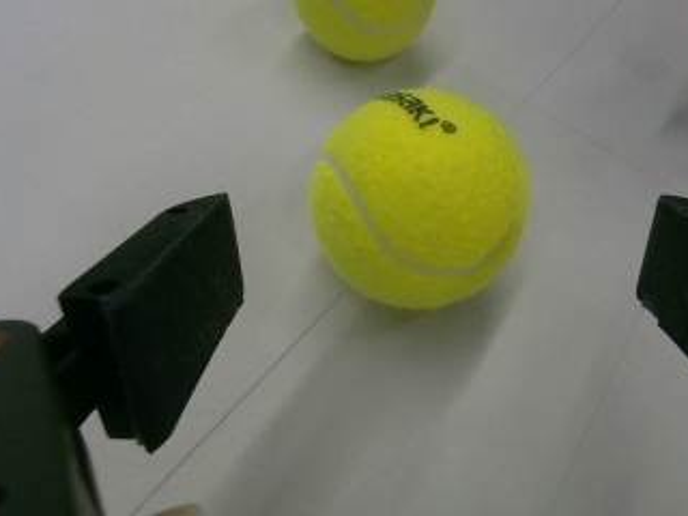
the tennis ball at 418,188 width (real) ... 6 cm
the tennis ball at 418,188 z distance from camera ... 11 cm
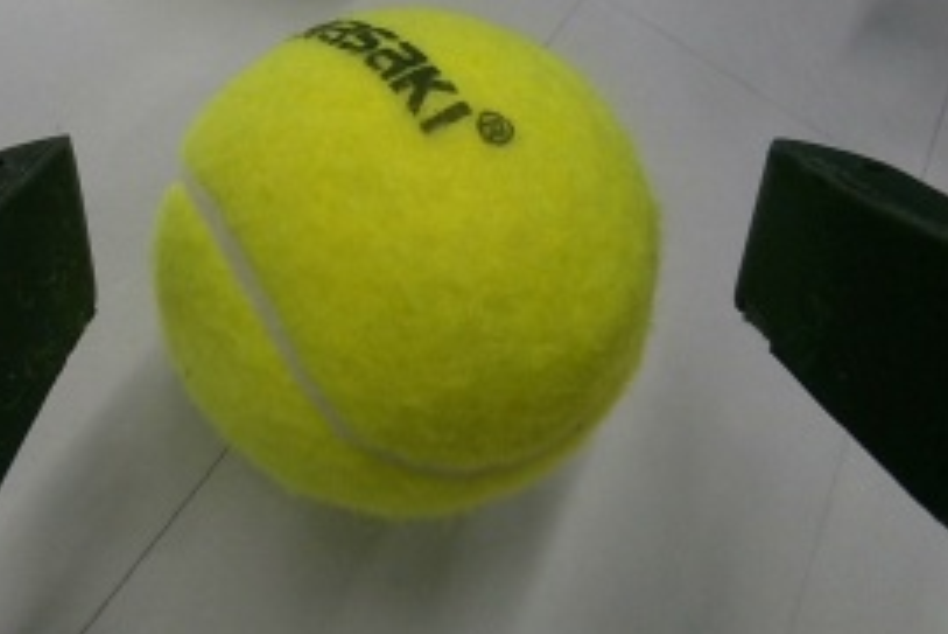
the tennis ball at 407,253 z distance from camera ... 7 cm
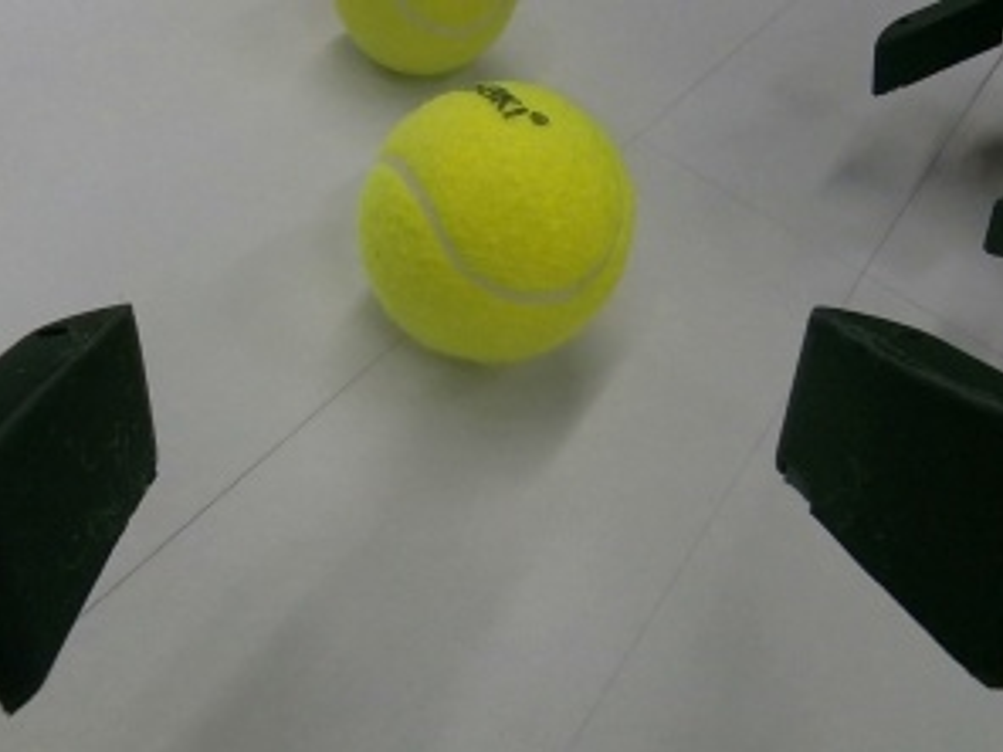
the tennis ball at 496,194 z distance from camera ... 15 cm
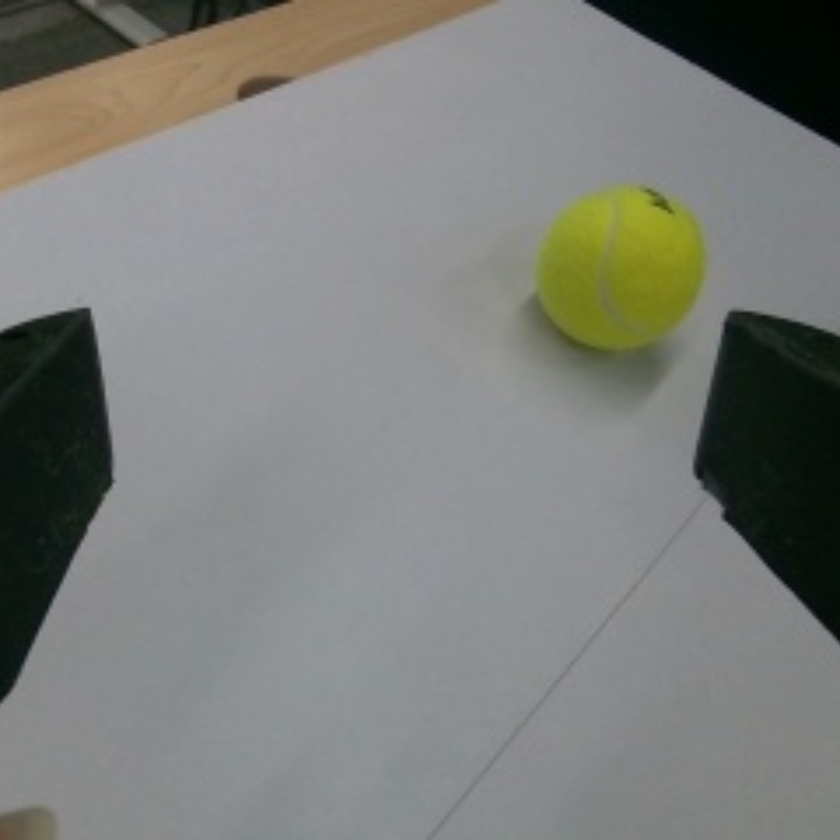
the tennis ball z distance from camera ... 29 cm
